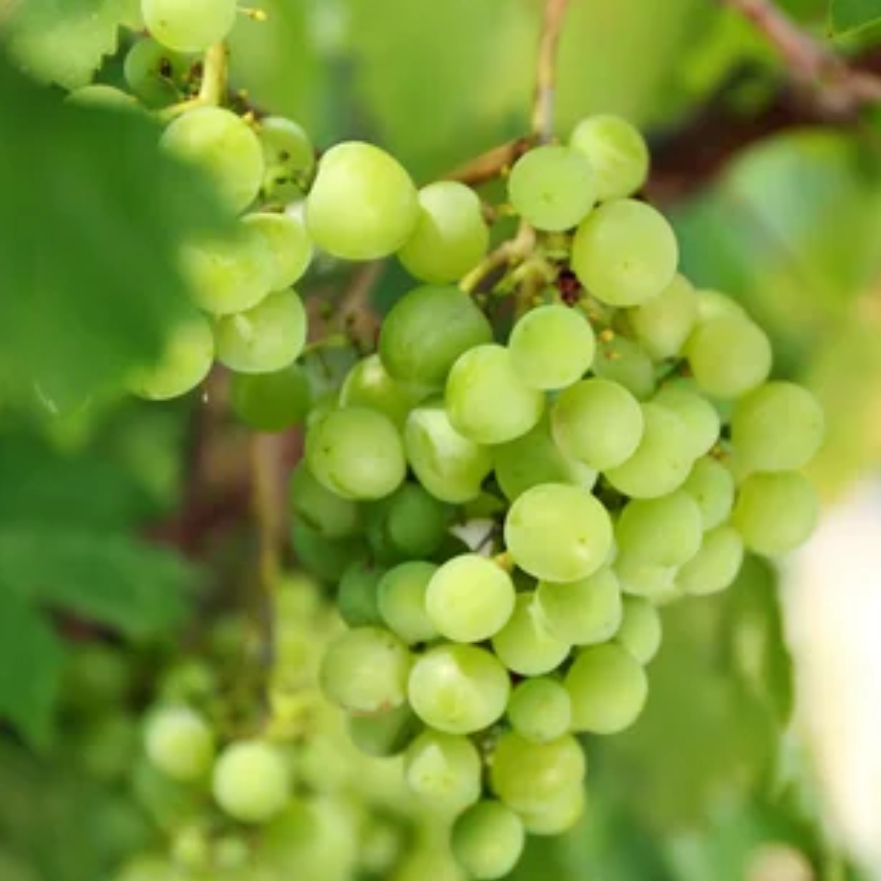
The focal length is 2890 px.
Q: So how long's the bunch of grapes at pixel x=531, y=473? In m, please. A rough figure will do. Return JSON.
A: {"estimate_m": 0.13}
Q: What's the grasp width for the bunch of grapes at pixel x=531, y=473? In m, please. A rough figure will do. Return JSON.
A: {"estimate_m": 0.08}
